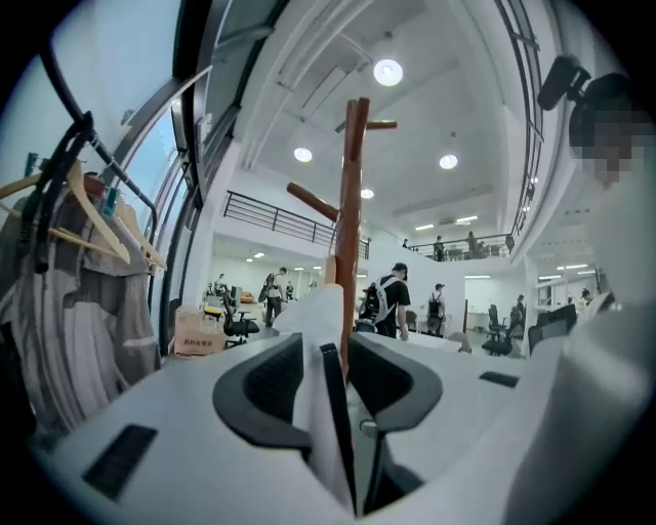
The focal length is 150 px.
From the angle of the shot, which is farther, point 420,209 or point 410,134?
point 420,209

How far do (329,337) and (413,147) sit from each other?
5022mm

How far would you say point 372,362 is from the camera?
0.256ft

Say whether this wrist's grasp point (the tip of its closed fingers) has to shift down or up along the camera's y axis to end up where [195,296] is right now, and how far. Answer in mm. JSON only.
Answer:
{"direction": "down", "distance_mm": 660}

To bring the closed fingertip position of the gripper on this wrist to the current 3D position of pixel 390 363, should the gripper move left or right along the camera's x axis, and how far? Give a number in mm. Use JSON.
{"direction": "right", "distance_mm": 24}

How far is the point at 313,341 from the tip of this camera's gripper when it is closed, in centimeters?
2.1

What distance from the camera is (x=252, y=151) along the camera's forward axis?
3531 mm

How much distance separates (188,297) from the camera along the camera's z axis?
2.312 meters

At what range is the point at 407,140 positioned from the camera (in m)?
3.176

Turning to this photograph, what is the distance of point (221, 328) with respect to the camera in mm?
2092

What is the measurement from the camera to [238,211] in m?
4.010

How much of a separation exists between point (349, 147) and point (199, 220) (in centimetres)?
348.5

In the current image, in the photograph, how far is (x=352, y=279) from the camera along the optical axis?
0.191 metres

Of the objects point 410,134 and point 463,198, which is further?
point 463,198

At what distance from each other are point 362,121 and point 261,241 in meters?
4.730

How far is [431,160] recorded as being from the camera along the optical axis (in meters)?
3.539

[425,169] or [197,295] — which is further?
[425,169]

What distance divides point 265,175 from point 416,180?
16.231 ft

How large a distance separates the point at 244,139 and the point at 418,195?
227.29 inches

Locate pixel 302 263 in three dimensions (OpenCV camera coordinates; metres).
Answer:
(-0.891, 0.109, 5.717)

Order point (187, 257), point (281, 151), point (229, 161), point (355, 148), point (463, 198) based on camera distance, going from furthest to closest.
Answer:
point (463, 198)
point (281, 151)
point (229, 161)
point (187, 257)
point (355, 148)

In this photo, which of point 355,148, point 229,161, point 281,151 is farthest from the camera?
point 281,151

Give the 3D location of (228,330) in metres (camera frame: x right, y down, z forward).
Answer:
(-1.641, 1.178, 2.192)

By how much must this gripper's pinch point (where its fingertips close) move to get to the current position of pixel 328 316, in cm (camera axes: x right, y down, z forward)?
(-0.7, -0.8, 1.0)

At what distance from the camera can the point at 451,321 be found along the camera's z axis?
410.9 centimetres

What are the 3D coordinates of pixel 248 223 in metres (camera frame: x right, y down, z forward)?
(-2.299, -1.092, 4.210)

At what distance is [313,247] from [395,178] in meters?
3.662
